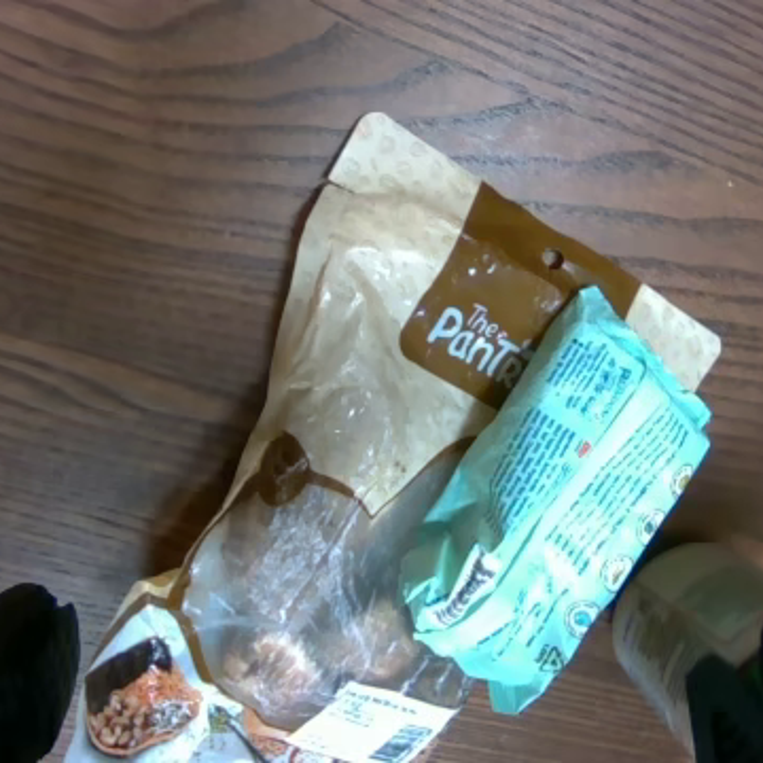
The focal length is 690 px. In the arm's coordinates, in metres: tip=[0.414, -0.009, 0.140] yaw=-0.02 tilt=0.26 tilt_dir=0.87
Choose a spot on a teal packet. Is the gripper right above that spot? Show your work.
Teal packet: at (569, 480)
Going straight down, the gripper lands at: (326, 397)
Offset right in the image ≈ 0.074 m
Offset up in the image ≈ -0.027 m
Image right, in the arm's axes = (cos(yaw), sin(yaw)) = (cos(-0.02), sin(-0.02)) = (1.000, -0.020)
Image up, in the arm's axes = (-sin(yaw), cos(yaw)) = (0.020, 1.000)
Move = offset right · image right + offset up · image up = 0.074 · (1.000, -0.020) + (-0.027) · (0.020, 1.000) = (0.073, -0.028) m
Target = tip + move = (0.414, -0.009) + (0.073, -0.028) = (0.487, -0.037) m
Length of the move = √(0.073² + (-0.028)²) = 0.078 m
Lined up (within 0.02 m)? 0.078 ≥ 0.02, so no
